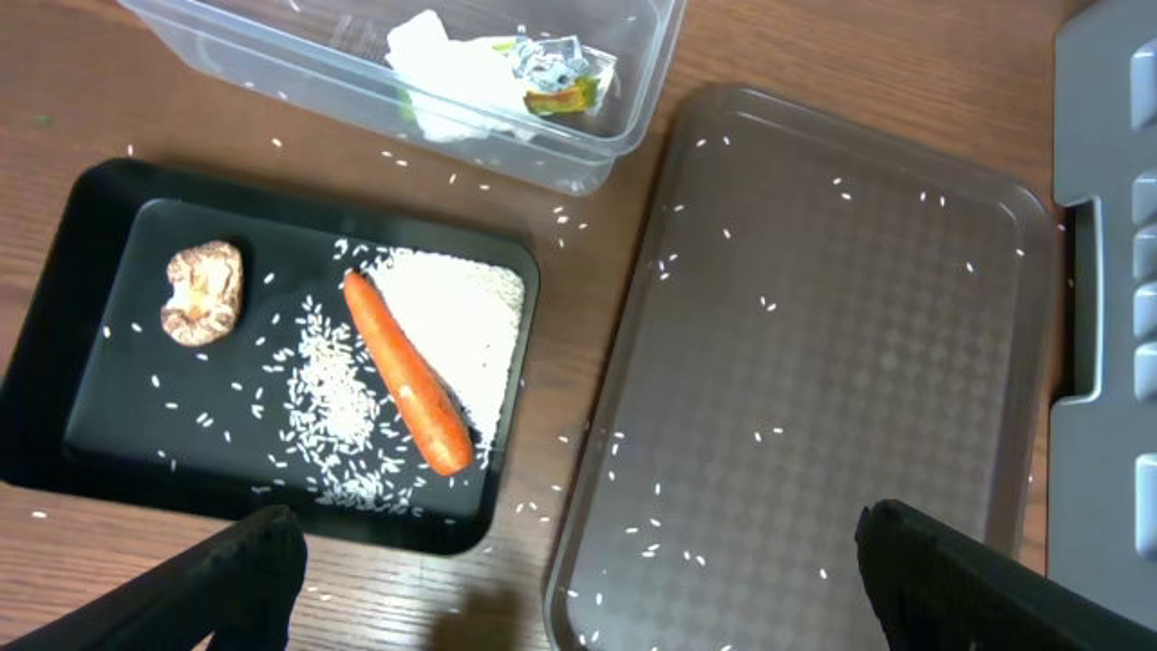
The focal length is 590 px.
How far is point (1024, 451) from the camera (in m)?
0.411
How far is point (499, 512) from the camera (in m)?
0.368
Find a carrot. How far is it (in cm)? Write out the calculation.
Location: (427, 409)
Edges: (358, 276), (458, 470)
Size in pixels = √((458 - 358)² + (470 - 276)²) = 218 px
Physical size ≈ 13.6 cm
Depth = focal length × physical size / size in pixels = 590 × 13.6 / 218 = 36.8 cm
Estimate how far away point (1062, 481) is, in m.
0.407
